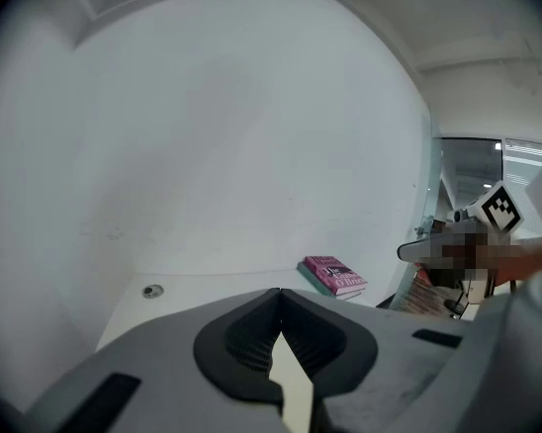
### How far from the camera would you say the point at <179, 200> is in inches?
Approx. 17.1 in.

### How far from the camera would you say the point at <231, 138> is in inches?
Approx. 17.7 in.

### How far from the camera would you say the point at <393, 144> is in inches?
Approx. 31.1 in.

